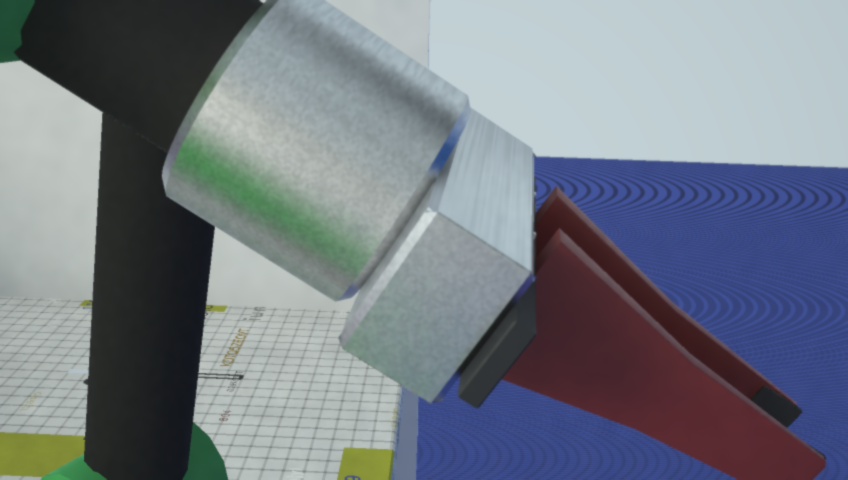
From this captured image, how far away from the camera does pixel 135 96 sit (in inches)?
9.17

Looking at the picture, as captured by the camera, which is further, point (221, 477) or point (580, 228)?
point (221, 477)

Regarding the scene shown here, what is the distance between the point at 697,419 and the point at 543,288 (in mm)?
58

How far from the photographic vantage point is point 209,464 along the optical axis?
45.7cm

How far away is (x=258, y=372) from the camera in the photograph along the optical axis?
0.870 metres

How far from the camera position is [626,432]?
2167mm

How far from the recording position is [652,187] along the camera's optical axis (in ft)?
13.737

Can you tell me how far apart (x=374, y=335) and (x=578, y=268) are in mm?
57

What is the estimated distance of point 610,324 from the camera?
242mm

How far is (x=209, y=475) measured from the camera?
455 millimetres

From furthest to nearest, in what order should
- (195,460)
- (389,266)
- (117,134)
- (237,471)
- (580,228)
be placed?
(237,471)
(195,460)
(117,134)
(580,228)
(389,266)

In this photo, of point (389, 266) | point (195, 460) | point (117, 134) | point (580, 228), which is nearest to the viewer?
point (389, 266)

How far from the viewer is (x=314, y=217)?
0.228 meters

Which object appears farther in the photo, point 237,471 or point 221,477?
point 237,471

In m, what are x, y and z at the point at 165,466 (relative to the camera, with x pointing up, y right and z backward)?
(-0.103, -0.118, -0.425)

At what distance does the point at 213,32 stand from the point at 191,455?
10.95 inches

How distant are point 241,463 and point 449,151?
551mm

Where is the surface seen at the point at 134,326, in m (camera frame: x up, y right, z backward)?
(-0.036, -0.120, -0.386)

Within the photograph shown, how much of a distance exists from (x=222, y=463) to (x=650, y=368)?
28.1 cm

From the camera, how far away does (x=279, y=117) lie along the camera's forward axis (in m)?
0.221

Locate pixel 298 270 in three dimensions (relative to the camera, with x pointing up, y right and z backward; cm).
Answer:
(-0.8, -3.3, -24.4)

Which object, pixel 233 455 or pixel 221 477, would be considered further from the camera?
pixel 233 455

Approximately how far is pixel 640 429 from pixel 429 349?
0.074 metres
